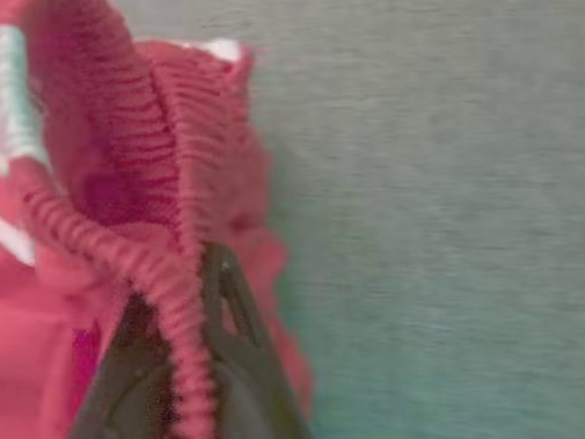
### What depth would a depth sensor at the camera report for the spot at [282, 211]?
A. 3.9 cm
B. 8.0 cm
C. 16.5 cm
C.

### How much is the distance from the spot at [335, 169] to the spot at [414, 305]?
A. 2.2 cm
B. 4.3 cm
B.

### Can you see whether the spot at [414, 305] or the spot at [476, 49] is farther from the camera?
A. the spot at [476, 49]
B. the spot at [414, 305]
A.

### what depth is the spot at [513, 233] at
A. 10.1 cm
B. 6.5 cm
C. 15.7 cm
C.

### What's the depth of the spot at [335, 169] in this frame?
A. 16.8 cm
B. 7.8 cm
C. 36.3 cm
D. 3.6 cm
A.

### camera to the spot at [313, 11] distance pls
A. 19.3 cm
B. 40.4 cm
A.

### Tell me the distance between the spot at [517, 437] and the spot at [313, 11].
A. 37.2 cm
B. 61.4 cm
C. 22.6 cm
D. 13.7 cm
D.

